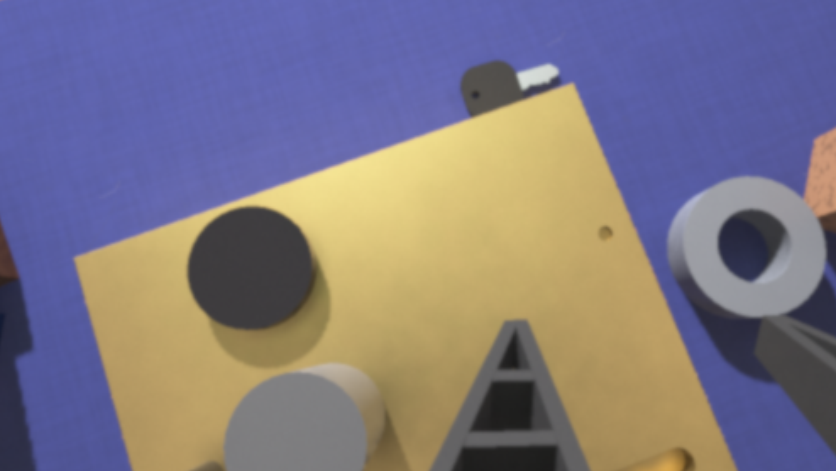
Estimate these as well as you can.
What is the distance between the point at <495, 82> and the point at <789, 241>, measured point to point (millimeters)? 147
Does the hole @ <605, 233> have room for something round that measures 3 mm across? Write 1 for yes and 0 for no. 1
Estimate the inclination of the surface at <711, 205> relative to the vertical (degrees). 90
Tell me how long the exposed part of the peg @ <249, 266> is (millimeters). 9
